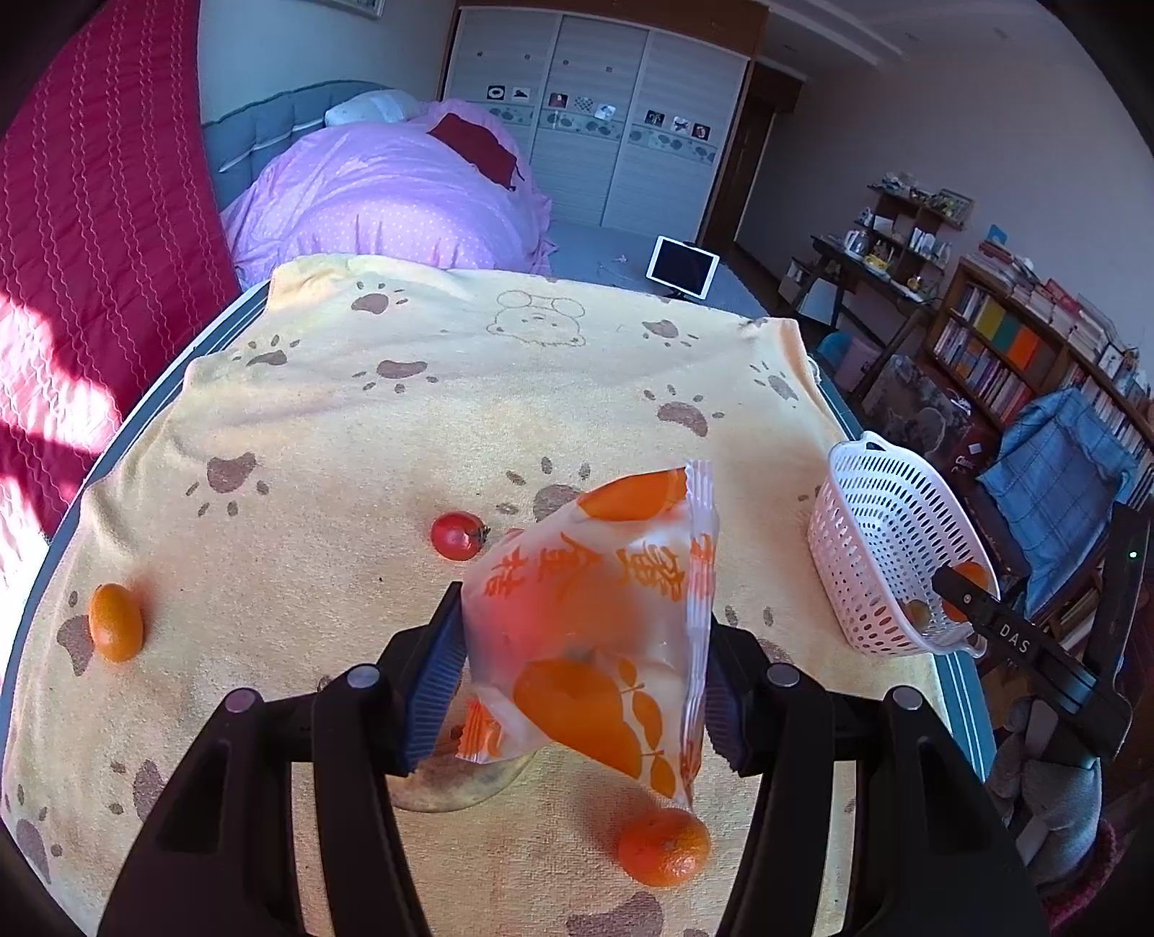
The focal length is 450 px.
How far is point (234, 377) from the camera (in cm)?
29.5
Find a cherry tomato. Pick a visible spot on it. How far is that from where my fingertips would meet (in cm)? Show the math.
Where the fingertips would meet: pixel (572, 591), depth ≈ 13.1 cm
Cherry tomato: pixel (457, 535), depth ≈ 23.3 cm
Ahead = object depth - fingertip depth = 23.3 - 13.1 = 10.2 cm
Right of the fingertips ≈ -6.2 cm
Down from the fingertips ≈ -0.2 cm
Straight-line distance = sqrt(ahead^2 + right^2 + down^2) = sqrt(10.2^2 + (-6.2)^2 + (-0.2)^2) = 11.9 cm
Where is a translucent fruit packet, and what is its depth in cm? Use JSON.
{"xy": [598, 619], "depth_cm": 8.2}
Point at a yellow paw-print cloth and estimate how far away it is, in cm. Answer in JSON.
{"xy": [360, 432], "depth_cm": 28.9}
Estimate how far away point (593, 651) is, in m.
0.081
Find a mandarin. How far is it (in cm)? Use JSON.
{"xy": [664, 844], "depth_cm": 13.0}
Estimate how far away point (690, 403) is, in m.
0.386
